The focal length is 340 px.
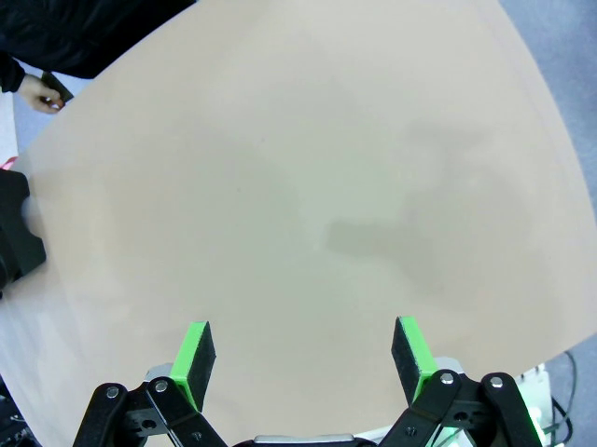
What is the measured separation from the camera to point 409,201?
0.335 m

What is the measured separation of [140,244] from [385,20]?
0.405 meters

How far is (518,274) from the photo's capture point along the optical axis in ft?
1.039

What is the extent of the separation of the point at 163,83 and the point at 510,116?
0.413 metres

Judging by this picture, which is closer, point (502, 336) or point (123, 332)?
point (502, 336)

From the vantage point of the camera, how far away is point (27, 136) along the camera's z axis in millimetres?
1597

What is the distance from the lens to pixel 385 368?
358mm

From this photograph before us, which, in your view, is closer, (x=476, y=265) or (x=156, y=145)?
(x=476, y=265)

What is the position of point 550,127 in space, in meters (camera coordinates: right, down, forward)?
(0.282, -0.116, 0.291)

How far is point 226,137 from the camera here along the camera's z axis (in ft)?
1.209

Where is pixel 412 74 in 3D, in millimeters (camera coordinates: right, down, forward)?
(121, -167, 319)

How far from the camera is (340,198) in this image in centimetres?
35.0

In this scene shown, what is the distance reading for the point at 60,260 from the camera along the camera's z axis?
1.468 ft

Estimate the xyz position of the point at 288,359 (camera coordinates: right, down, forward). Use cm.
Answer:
(-1.2, 15.3, 38.2)

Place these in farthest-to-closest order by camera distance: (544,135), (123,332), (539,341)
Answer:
(123,332), (539,341), (544,135)

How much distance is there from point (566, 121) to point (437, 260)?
4.083ft

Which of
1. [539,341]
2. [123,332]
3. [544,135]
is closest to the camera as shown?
[544,135]

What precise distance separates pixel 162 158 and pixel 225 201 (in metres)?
0.102

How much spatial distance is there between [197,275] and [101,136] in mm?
243

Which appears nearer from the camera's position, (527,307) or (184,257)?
(527,307)

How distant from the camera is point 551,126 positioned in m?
0.290

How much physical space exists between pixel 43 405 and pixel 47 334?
0.748ft

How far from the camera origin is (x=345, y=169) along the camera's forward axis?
1.133ft
